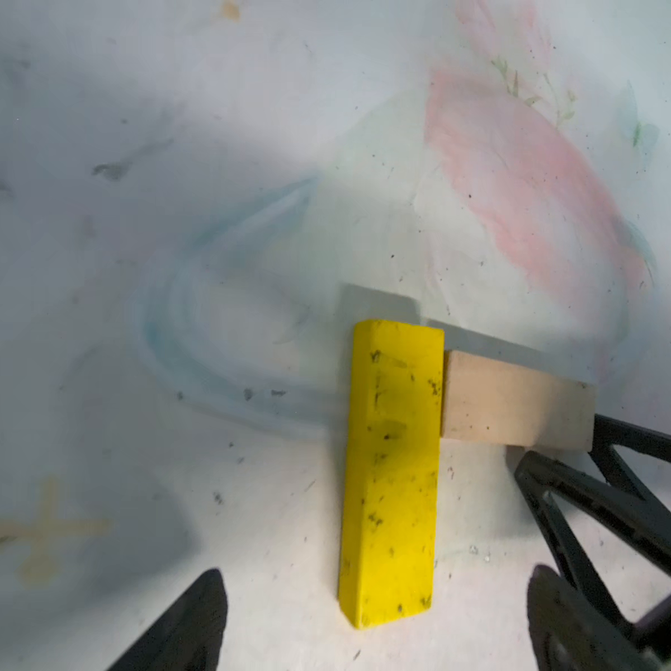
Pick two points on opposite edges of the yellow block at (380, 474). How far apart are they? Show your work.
Actual size ≈ 3.1 cm
Edges: (346, 472), (437, 478)
Size in pixels = sqrt((437 - 346)^2 + (478 - 472)^2) = 91 px
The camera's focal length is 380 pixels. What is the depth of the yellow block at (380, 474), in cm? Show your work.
Depth = focal length * actual size / size in pixels = 380 * 3.1 / 91 = 12.9 cm
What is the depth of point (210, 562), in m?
0.11
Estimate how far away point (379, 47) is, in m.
0.14
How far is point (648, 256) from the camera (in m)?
0.23
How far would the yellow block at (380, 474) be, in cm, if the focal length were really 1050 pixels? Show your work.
Depth = focal length * actual size / size in pixels = 1050 * 3.1 / 91 = 35.8 cm
